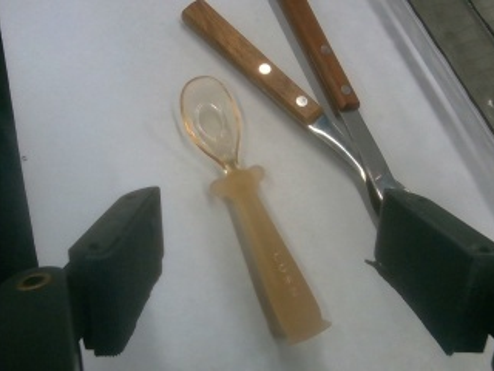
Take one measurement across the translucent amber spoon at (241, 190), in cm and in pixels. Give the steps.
Physical span ≈ 14.1 cm
Opposite edges: (194, 78), (305, 338)
Span in pixels = √((305 - 194)² + (338 - 78)²) = 283 px
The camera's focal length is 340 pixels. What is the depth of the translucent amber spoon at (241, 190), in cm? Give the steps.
Distance from the camera = focal length · physical span / span in pixels = 340 · 14.1 / 283 = 16.9 cm
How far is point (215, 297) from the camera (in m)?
0.152
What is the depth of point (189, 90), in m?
0.184
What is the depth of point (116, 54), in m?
0.188
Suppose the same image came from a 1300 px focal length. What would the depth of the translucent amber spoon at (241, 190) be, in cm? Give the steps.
Distance from the camera = focal length · physical span / span in pixels = 1300 · 14.1 / 283 = 64.8 cm
